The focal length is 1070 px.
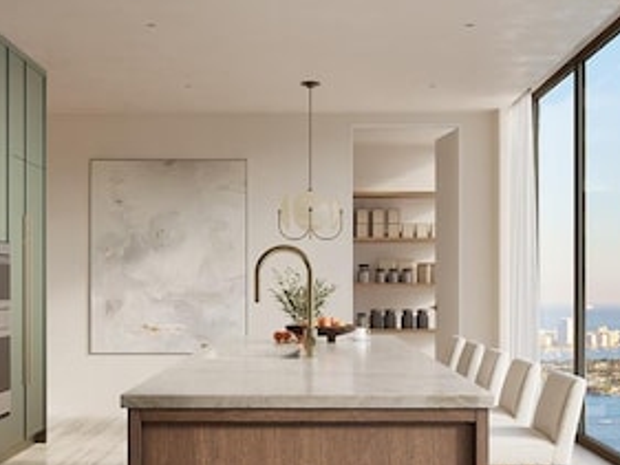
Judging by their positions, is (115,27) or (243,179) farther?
(243,179)

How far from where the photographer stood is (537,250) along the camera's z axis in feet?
29.2

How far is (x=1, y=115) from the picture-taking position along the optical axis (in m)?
6.70

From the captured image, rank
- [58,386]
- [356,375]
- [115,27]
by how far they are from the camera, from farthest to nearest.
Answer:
[58,386], [115,27], [356,375]

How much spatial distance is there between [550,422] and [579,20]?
386 cm

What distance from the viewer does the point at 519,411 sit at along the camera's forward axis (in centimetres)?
397

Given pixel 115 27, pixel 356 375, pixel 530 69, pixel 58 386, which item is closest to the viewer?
pixel 356 375

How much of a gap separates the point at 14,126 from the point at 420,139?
503cm

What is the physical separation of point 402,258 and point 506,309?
5.96 ft

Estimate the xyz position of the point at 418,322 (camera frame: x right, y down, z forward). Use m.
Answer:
(1.09, 0.92, 10.75)

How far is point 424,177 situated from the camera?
1149 centimetres

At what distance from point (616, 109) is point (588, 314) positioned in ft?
4.86

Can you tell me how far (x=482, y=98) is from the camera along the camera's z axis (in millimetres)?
9177

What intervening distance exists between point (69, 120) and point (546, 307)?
4604 millimetres

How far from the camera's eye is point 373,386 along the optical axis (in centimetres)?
298

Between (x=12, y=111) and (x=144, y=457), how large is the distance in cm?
462

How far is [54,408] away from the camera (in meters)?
9.69

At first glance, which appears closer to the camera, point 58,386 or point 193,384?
point 193,384

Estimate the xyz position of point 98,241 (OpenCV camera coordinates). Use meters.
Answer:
(-1.94, 0.08, 9.76)

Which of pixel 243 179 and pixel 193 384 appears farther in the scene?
pixel 243 179

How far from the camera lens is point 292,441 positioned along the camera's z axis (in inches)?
110

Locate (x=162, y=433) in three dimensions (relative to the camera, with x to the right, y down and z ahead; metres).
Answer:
(-0.39, 0.53, 2.78)

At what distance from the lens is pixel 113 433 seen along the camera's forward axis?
27.3ft
